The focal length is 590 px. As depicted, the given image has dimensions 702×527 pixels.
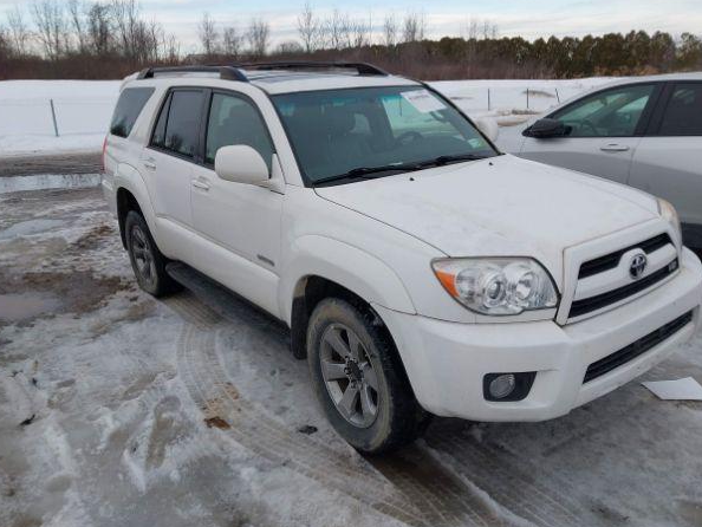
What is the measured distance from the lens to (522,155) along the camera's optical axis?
233 inches

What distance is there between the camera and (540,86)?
38.8 meters

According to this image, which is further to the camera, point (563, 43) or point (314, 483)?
point (563, 43)

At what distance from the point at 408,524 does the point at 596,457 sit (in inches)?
40.7

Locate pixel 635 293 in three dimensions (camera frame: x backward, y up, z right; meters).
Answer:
(-2.67, -0.14, 1.28)

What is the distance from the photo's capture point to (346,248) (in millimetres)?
2676

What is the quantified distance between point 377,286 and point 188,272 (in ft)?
7.94

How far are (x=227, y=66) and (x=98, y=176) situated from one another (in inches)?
345

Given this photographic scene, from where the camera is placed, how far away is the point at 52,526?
253 centimetres

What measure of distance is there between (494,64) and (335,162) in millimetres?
51212

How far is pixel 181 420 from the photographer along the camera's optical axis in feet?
10.8

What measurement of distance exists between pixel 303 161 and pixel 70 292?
322 centimetres

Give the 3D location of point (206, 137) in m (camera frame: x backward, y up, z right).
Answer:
(-3.94, 0.84, -0.96)

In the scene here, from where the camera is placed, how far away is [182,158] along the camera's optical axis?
13.7 feet

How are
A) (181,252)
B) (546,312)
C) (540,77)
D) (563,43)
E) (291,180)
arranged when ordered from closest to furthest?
(546,312) < (291,180) < (181,252) < (540,77) < (563,43)

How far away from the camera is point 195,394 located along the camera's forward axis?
140 inches

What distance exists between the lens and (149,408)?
3.40 m

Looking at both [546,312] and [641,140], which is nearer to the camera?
[546,312]

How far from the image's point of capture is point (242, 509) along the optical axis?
2.60m

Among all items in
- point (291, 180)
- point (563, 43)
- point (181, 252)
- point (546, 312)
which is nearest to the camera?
point (546, 312)

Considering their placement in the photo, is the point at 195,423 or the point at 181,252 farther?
the point at 181,252

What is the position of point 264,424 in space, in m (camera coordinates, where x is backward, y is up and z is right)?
(-3.23, -0.88, -0.47)

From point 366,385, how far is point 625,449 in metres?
1.33
